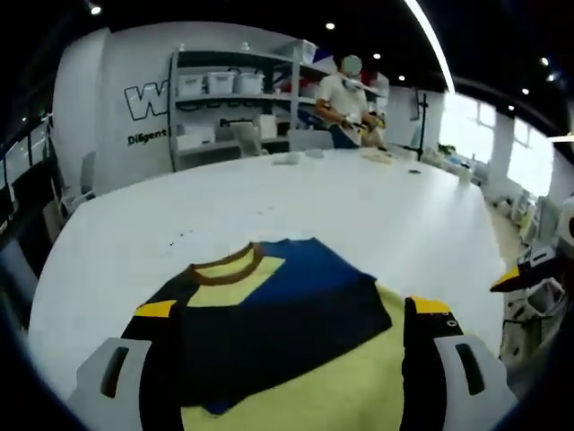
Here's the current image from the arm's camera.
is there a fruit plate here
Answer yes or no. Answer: no
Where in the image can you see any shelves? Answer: column 229, row 103
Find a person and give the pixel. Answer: column 345, row 103
